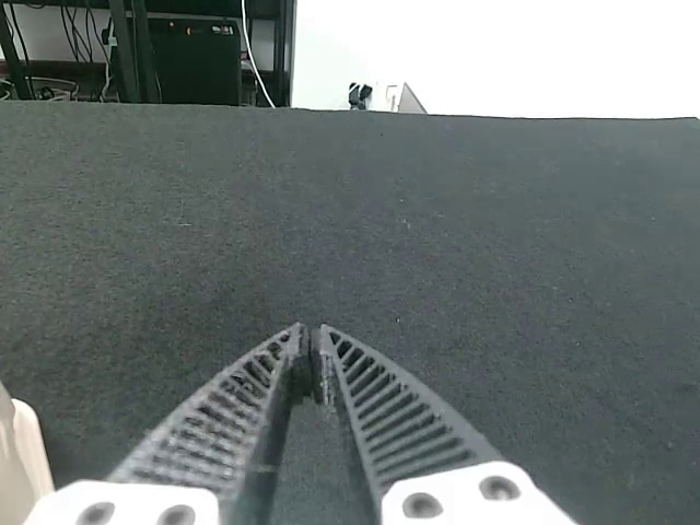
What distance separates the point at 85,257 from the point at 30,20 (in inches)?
68.79

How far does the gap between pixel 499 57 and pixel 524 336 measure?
109.4 cm

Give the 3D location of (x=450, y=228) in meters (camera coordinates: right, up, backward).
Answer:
(0.082, 0.021, -0.382)

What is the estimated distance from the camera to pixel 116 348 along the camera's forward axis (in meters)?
0.28

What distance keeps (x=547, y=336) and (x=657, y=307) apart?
3.67 inches

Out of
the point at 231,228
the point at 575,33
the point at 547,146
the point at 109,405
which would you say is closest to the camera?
the point at 109,405

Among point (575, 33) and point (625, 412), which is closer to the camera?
point (625, 412)

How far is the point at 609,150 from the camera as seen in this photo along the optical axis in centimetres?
50.6

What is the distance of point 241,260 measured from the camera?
1.095 feet

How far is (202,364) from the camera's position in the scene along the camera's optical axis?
0.898ft

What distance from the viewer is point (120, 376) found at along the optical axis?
0.863ft

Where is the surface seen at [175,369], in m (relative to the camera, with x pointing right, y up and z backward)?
(-0.091, -0.062, -0.270)

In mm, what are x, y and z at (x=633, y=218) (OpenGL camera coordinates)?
(242, 31, -417)

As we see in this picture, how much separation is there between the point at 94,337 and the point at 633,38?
3.680 ft

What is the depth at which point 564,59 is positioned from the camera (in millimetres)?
1109

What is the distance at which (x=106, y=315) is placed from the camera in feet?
0.95

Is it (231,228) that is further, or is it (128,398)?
(231,228)

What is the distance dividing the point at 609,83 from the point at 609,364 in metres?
0.97

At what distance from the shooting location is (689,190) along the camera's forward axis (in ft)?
1.52

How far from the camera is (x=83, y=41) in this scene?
1.70m

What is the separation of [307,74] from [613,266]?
4.854 ft

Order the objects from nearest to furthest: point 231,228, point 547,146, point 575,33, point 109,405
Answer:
1. point 109,405
2. point 231,228
3. point 547,146
4. point 575,33
